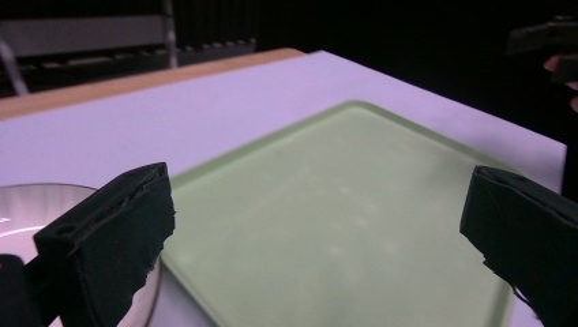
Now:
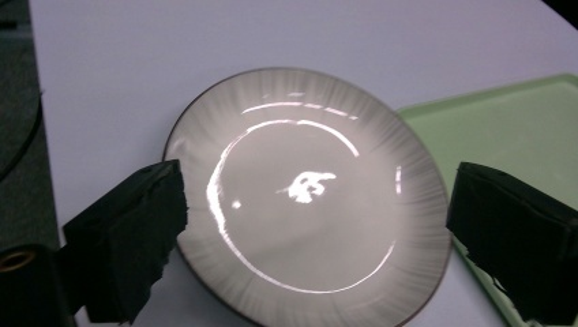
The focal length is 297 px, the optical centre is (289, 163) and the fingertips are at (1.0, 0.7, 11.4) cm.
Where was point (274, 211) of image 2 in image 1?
out of view
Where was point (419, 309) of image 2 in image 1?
out of view
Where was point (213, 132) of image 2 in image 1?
out of view
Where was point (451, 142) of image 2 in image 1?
[221, 197]
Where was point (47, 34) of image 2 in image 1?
out of view
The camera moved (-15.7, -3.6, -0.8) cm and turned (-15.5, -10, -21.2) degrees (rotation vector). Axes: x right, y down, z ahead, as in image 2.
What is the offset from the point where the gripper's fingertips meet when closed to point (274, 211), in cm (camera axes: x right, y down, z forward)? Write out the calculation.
Same point in image 1: out of view, so can't triangulate
Depth: about 19.2 cm
Right of the camera = (x - centre x) * depth / focal length = (274 - 289) * 19.2 / 297 = -1.0 cm
Down from the camera = (y - centre y) * depth / focal length = (211 - 163) * 19.2 / 297 = 3.1 cm
Offset = (right, down, depth) - fingertips = (-1.0, 3.1, 19.2) - (1.0, 0.7, 11.4) = (-2.0, 2.4, 7.8) cm
Between the fingers? no
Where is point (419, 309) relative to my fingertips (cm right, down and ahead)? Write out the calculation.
Same point in image 1: out of view, so can't triangulate
Depth: about 15.7 cm
Right of the camera = (x - centre x) * depth / focal length = (419 - 289) * 15.7 / 297 = 6.9 cm
Down from the camera = (y - centre y) * depth / focal length = (309 - 163) * 15.7 / 297 = 7.7 cm
Offset = (right, down, depth) - fingertips = (6.9, 7.7, 15.7) - (1.0, 0.7, 11.4) = (5.9, 7.0, 4.3) cm
Between the fingers? no
